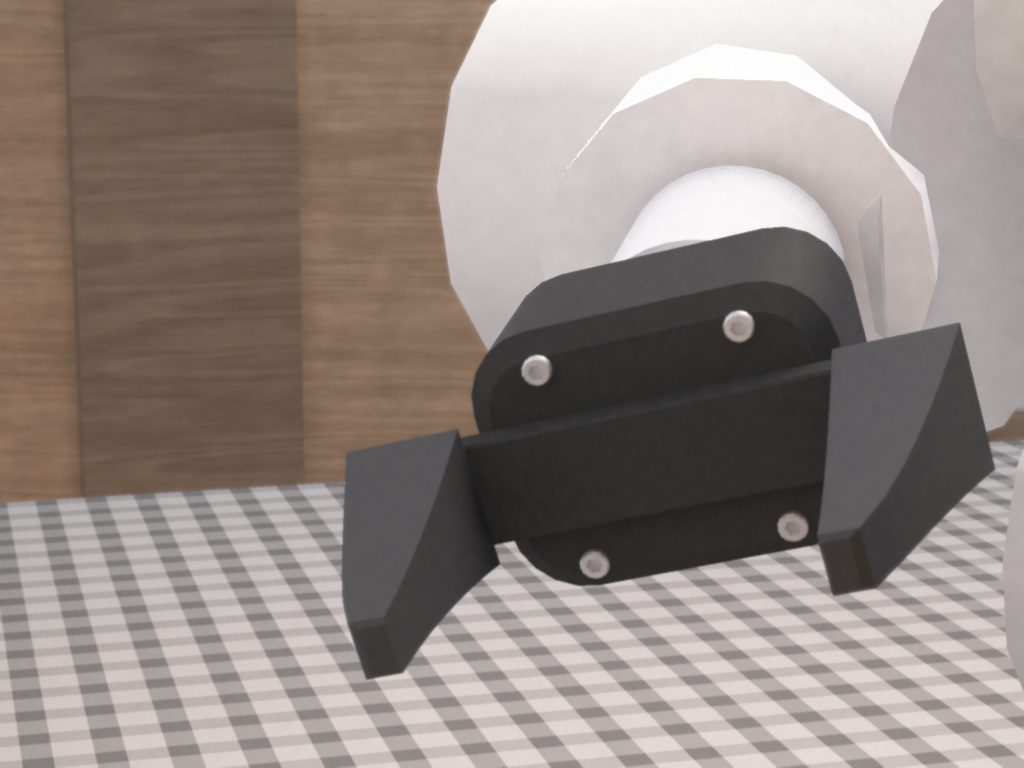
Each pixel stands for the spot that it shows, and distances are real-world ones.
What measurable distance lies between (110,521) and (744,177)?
0.837 m

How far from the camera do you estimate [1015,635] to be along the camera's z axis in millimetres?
546

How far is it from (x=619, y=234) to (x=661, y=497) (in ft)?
0.366

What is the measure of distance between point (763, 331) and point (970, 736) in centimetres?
57.2

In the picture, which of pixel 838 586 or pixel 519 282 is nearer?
pixel 838 586

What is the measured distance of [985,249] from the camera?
47.5 cm

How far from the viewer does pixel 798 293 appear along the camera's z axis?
341 millimetres

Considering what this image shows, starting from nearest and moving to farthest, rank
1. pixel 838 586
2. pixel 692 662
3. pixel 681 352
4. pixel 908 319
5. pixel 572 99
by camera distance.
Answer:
pixel 838 586 → pixel 681 352 → pixel 908 319 → pixel 572 99 → pixel 692 662

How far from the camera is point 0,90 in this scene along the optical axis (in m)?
3.175

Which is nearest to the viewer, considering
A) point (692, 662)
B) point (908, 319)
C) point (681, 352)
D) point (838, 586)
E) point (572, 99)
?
point (838, 586)

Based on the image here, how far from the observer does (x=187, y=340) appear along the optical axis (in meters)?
3.188

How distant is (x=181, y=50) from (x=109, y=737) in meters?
2.345

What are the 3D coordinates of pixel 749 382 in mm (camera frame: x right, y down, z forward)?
(38, 0, 341)

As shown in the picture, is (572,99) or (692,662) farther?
(692,662)

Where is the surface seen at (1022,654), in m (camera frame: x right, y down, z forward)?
(0.130, 0.069, 0.547)

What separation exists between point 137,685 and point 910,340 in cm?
65.9

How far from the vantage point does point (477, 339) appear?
3245 mm

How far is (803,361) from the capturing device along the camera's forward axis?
34.1 centimetres

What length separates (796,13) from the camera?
1.510 feet

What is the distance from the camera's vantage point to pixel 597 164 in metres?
0.444

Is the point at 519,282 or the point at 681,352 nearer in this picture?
the point at 681,352

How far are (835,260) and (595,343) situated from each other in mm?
49

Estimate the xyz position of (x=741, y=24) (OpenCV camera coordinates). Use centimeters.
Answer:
(5.0, -7.8, 46.7)
